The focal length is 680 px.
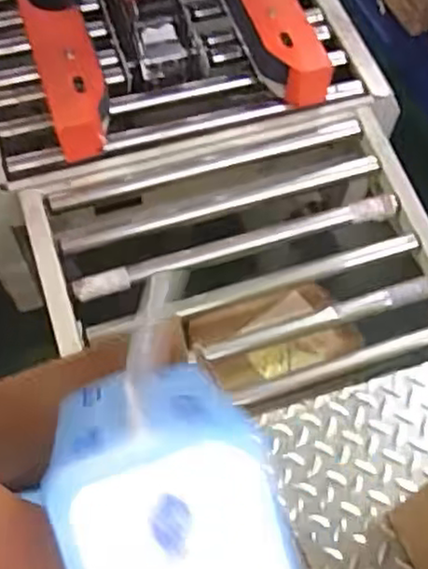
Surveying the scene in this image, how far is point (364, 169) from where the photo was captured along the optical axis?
3.516ft

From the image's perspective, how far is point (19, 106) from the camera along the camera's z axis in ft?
3.723

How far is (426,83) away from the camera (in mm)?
1644

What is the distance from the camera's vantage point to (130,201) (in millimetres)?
1168

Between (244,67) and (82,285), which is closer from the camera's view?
(82,285)

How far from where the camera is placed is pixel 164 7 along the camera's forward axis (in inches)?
45.71

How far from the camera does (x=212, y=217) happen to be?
3.479 feet

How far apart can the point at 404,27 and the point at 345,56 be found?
0.569 metres

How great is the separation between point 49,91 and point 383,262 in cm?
58.3

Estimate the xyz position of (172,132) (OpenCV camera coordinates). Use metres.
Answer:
(-0.068, -0.249, 1.113)

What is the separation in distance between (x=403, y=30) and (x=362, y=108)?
647 millimetres

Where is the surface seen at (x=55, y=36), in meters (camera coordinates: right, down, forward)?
(-0.251, -0.393, 1.079)

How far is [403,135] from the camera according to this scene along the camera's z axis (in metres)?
1.716

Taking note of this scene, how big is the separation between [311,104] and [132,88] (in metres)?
0.314

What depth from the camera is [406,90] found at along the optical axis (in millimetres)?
1698

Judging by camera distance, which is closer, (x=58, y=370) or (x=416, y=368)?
(x=58, y=370)

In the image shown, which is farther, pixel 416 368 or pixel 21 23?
pixel 21 23

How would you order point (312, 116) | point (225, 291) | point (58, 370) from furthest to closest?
1. point (312, 116)
2. point (225, 291)
3. point (58, 370)

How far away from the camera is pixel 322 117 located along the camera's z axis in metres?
1.121

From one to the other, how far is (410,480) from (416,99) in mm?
1113

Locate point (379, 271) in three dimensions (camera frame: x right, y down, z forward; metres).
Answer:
(0.265, -0.021, 1.090)

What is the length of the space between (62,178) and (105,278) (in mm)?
182

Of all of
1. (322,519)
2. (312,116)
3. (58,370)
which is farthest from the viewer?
(312,116)
